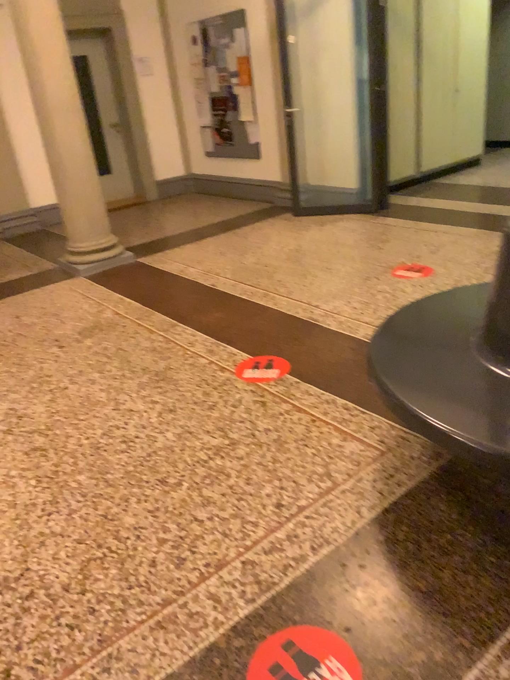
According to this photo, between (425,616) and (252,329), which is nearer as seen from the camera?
(425,616)

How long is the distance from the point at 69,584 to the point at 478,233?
4.24 m

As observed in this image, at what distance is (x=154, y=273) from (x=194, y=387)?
6.95 feet

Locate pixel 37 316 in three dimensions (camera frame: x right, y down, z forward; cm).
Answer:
(-159, -12, 416)

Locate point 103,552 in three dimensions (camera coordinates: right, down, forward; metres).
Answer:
(-0.51, 0.75, 1.92)

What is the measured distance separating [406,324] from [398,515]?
0.76 meters

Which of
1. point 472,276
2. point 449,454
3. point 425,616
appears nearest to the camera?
point 425,616

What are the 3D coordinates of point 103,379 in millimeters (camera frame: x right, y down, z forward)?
(-826, 260, 3105)

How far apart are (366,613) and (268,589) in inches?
11.8

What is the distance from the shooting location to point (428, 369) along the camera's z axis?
1.94m

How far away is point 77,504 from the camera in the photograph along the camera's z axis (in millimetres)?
2156

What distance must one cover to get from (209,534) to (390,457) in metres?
0.77

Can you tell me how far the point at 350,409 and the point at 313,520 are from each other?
0.72 meters

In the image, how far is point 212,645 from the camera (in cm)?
155

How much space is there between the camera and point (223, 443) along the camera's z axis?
8.00ft

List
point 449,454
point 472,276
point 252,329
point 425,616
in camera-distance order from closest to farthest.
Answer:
point 425,616 → point 449,454 → point 252,329 → point 472,276

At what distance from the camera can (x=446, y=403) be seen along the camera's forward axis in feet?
5.71

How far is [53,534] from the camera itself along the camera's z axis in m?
2.03

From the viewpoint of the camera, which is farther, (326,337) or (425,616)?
(326,337)

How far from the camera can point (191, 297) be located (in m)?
4.16

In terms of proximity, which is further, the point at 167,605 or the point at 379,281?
the point at 379,281

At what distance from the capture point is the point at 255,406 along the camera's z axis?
2.69 m

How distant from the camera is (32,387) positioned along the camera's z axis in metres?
3.10
